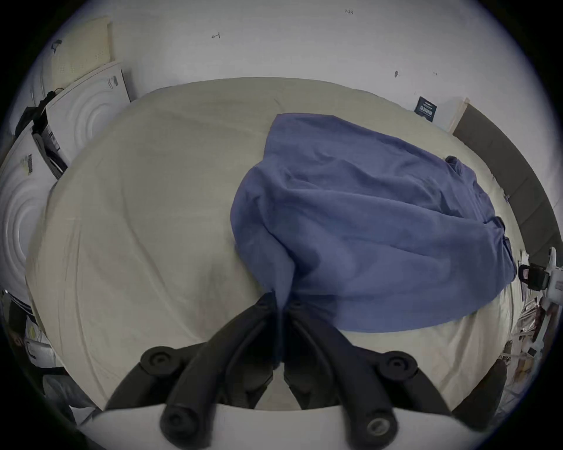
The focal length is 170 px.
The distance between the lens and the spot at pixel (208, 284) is 12 cm.
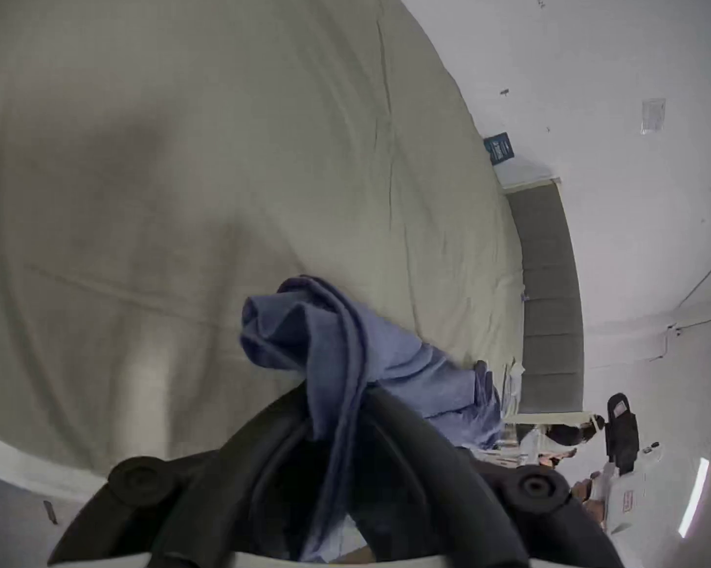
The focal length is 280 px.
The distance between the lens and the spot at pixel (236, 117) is 15 cm.
